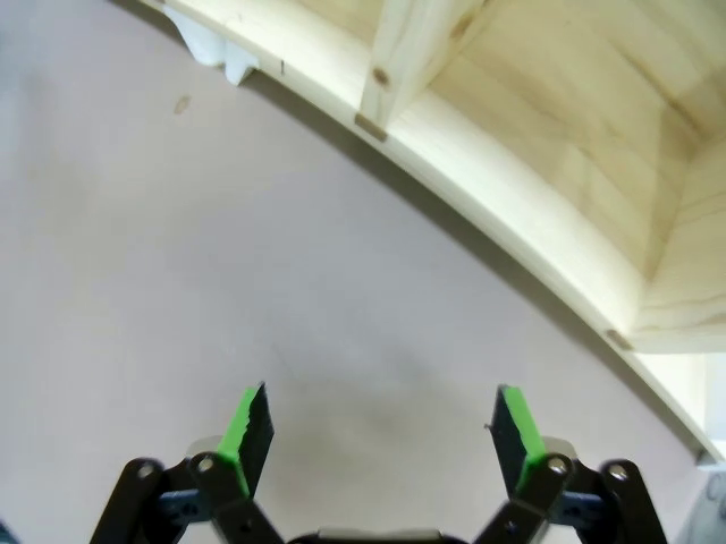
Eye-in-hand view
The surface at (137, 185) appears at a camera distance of 251 millimeters.
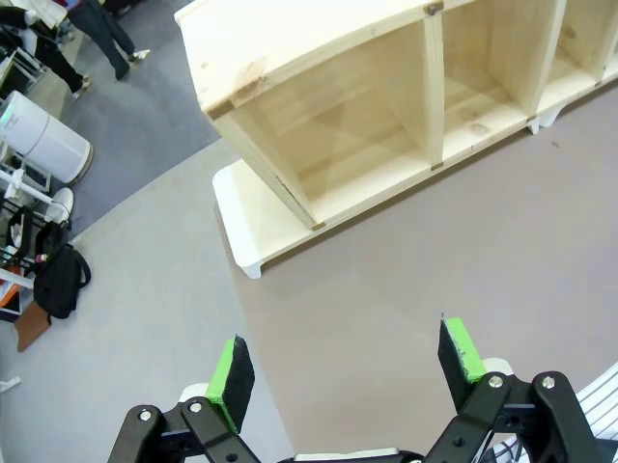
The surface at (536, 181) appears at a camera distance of 472 millimeters.
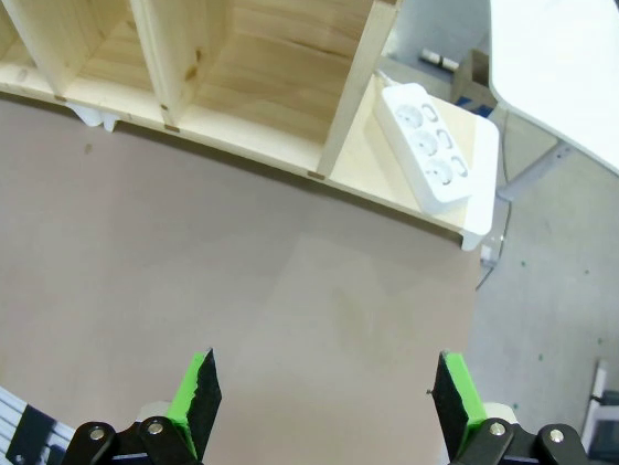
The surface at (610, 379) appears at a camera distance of 1481 millimeters.
